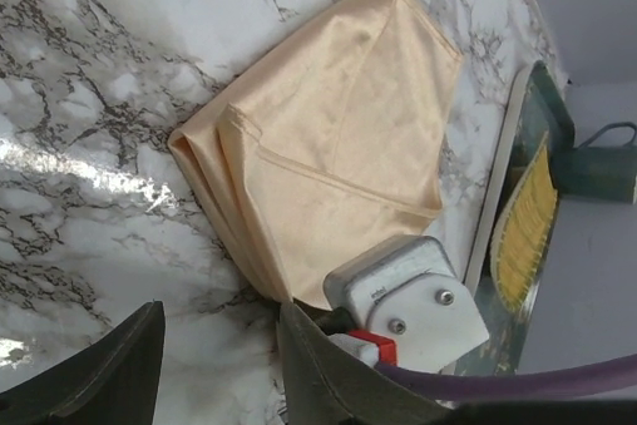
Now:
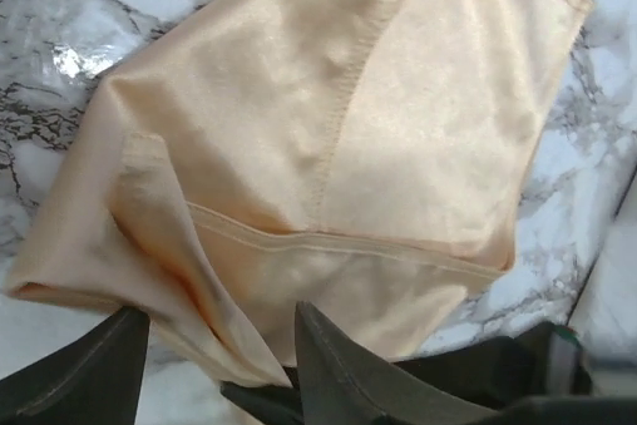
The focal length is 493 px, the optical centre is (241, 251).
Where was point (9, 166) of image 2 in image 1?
[134, 158]
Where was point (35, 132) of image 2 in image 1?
[150, 138]
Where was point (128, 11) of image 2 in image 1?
[201, 74]
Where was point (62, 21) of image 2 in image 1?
[170, 76]
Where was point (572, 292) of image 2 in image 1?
hidden
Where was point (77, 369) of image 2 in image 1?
on the gripper
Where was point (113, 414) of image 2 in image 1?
on the gripper
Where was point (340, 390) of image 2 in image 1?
on the gripper
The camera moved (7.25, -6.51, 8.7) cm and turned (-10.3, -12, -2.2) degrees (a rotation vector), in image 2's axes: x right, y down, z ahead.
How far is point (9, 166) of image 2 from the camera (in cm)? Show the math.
In image 1: (134, 158)
Lens distortion: small
With the camera's turn undone = (134, 158) rotated by (10.3, 12, 2.2) degrees = (242, 63)
Shift in x = 242 − 9 = 233 px
Pixels from centre = 242 − 241 = 1 px
Depth = (focal length × move right − pixels from centre × move ahead) ÷ shift = (493 × 7.25 − 1 × 8.7) ÷ 233 = (3574.25 − 8.7) ÷ 233 = 3565.55 ÷ 233 = 15.3 cm
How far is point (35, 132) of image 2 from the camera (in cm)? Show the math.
In image 1: (150, 138)
Lens distortion: small
With the camera's turn undone = (150, 138) rotated by (10.3, 12, 2.2) degrees = (259, 40)
Shift in x = 259 − 35 = 224 px
Pixels from centre = 259 − 241 = 18 px
Depth = (focal length × move right − pixels from centre × move ahead) ÷ shift = (493 × 7.25 − 18 × 8.7) ÷ 224 = (3574.25 − 156.6) ÷ 224 = 3417.65 ÷ 224 = 15.3 cm
